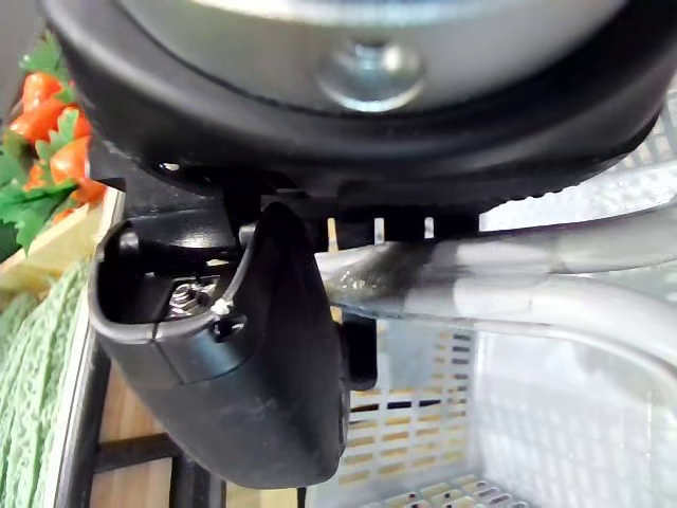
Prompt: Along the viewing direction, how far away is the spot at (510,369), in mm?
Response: Around 274 millimeters

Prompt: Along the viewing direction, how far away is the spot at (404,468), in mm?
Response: Around 278 millimeters

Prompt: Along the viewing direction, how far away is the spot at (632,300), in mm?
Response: Around 63 millimeters

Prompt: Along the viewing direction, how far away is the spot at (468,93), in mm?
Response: Around 47 millimeters

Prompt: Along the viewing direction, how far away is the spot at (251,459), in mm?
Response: Around 68 millimeters

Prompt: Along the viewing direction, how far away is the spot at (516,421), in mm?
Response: Around 274 millimeters

